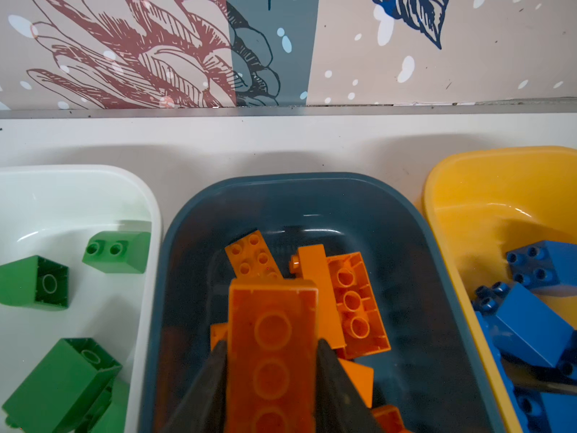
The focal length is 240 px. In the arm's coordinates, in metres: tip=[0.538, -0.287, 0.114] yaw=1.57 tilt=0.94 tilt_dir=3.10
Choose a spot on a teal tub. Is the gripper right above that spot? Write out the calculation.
Teal tub: pixel (299, 195)
Going straight down, the gripper lands at: (268, 351)
Gap right in the image: about 0.026 m
Gap up in the image: about 0.092 m
Image right, in the arm's axes = (cos(yaw), sin(yaw)) = (cos(1.57), sin(1.57)) = (0.001, 1.000)
Image up, in the arm's axes = (-sin(yaw), cos(yaw)) = (-1.000, 0.001)
Move = gap right * image right + gap up * image up = 0.026 * (0.001, 1.000) + 0.092 * (-1.000, 0.001) = (-0.092, 0.026) m
New position = tip + move = (0.538, -0.287) + (-0.092, 0.026) = (0.446, -0.261) m
Distance to move = sqrt((-0.092)^2 + 0.026^2) = 0.096 m
Lined up (within 0.02 m)? 0.096 >= 0.02, so no
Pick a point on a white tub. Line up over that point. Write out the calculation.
White tub: pixel (37, 176)
Going straight down, the gripper lands at: (268, 351)
Gap right in the image: about -0.153 m
Gap up in the image: about 0.097 m
Image right, in the arm's axes = (cos(yaw), sin(yaw)) = (cos(1.57), sin(1.57)) = (0.001, 1.000)
Image up, in the arm's axes = (-sin(yaw), cos(yaw)) = (-1.000, 0.001)
Move = gap right * image right + gap up * image up = -0.153 * (0.001, 1.000) + 0.097 * (-1.000, 0.001) = (-0.097, -0.153) m
New position = tip + move = (0.538, -0.287) + (-0.097, -0.153) = (0.441, -0.440) m
Distance to move = sqrt((-0.097)^2 + (-0.153)^2) = 0.181 m
Lined up before moving (within 0.02 m)? 0.181 >= 0.02, so no
